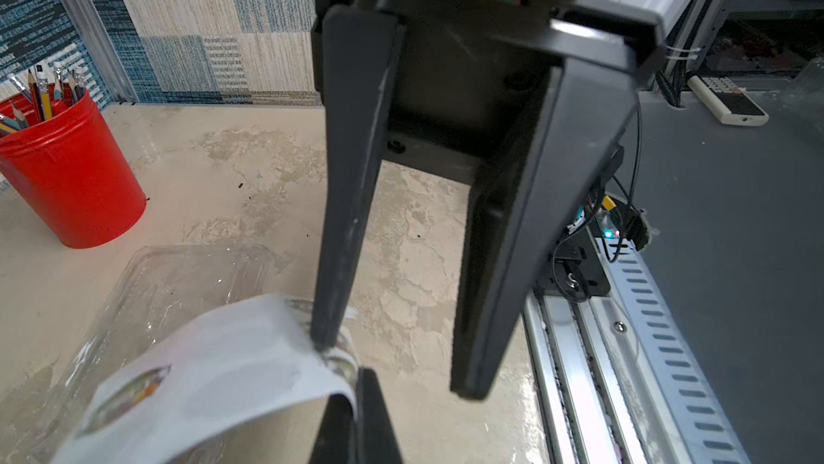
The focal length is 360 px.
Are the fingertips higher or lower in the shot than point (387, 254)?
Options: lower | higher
lower
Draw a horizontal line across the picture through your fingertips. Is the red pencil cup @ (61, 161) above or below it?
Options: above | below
above
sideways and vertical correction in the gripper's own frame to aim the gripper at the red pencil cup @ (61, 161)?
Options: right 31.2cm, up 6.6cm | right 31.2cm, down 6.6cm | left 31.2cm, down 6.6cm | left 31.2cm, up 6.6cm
left 31.2cm, down 6.6cm
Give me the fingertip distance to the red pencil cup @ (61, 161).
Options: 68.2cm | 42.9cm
42.9cm
